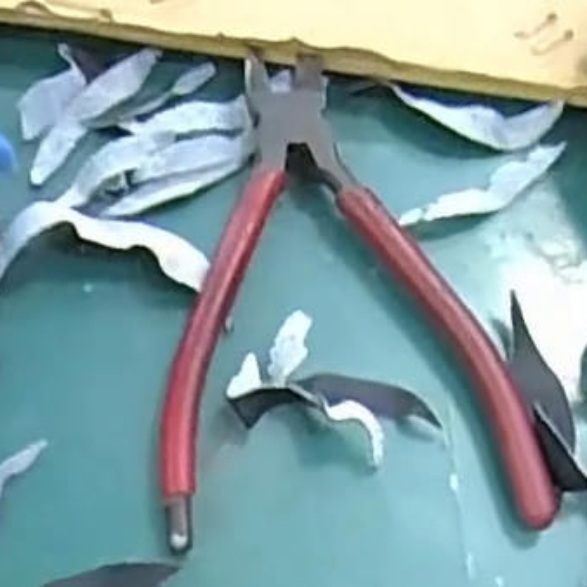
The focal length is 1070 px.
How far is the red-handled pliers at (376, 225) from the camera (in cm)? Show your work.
Edges: (252, 54), (550, 523)
Actual span parallel to the image plane: about 15.3 cm
Apparent span = sqrt((550 - 252)^2 + (523 - 54)^2) = 556 px
Depth = focal length * actual span / apparent span = 1070 * 15.3 / 556 = 29.4 cm
